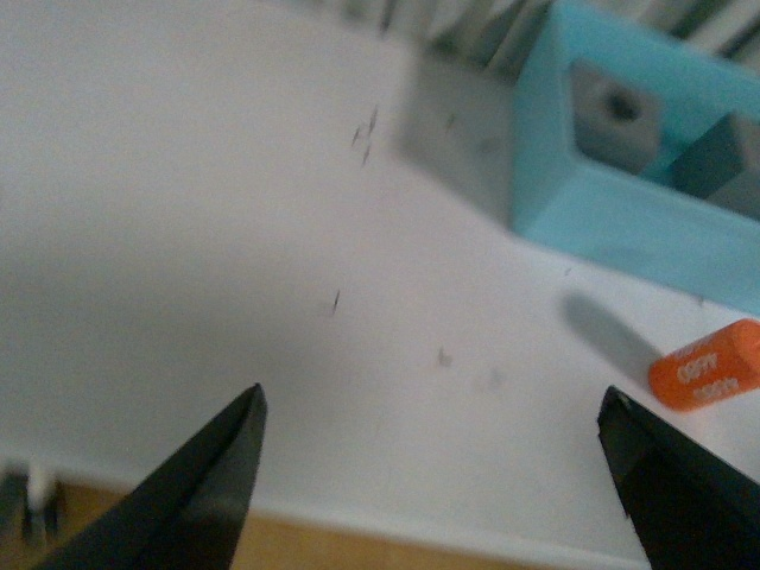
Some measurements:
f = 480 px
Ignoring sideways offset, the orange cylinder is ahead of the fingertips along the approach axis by 18.2 centimeters.
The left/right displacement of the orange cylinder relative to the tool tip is 22.8 centimeters to the right.
